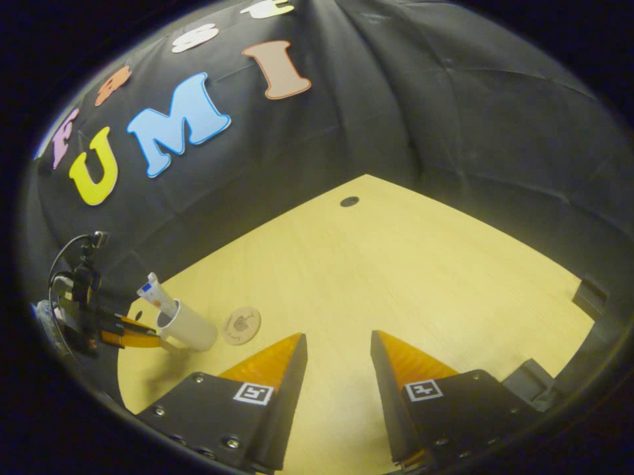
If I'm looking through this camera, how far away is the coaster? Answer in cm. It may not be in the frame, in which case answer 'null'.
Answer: 34.8
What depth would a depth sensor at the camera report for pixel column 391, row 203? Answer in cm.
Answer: 49.7
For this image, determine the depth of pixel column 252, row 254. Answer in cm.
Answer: 56.6
